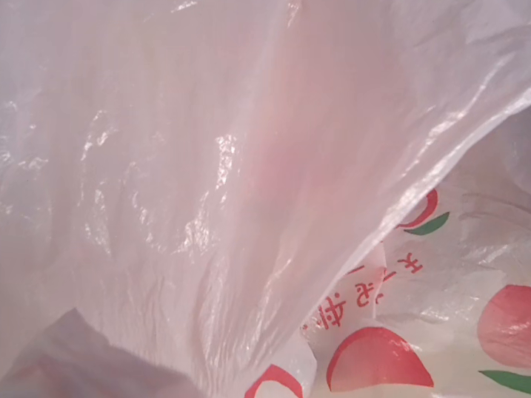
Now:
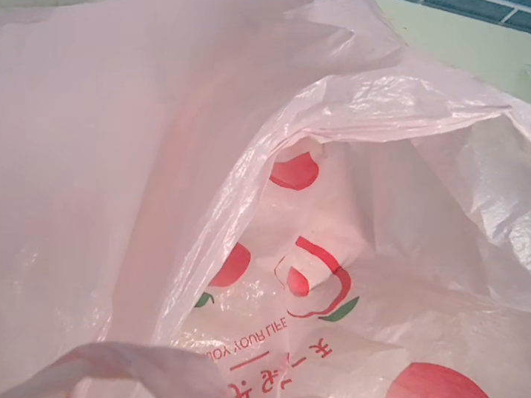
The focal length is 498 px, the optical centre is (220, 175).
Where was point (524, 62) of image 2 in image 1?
out of view
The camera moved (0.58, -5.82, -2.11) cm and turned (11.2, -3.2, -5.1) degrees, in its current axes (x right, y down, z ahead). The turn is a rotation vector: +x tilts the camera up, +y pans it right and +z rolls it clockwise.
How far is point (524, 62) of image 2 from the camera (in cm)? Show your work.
Match in image 1: out of view, so can't triangulate
Depth by eye ≈ 58.6 cm
